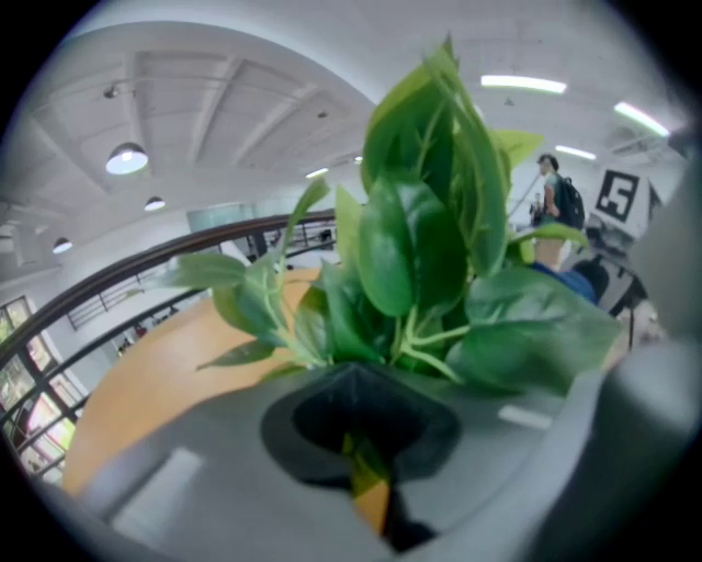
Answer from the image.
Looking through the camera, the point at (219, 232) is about 23.0in away.
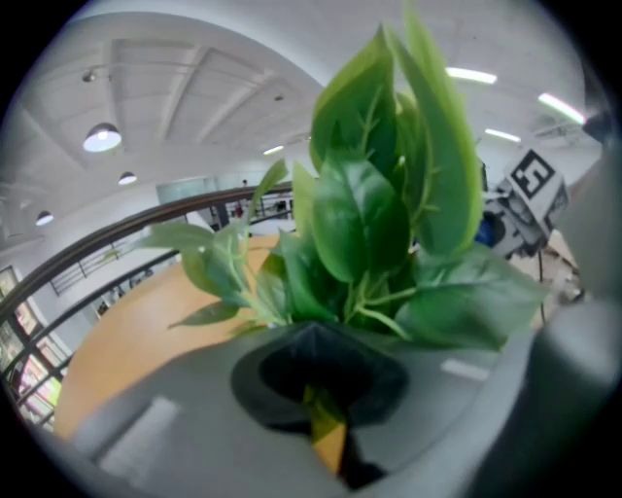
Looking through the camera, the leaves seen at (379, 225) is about 3.4in away.
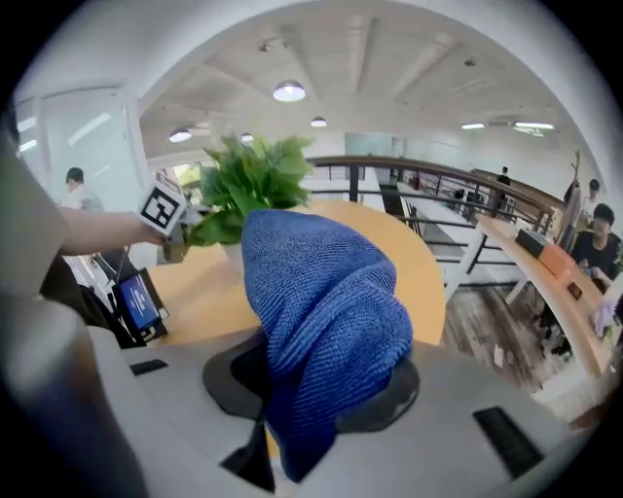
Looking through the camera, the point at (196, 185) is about 42.2in away.
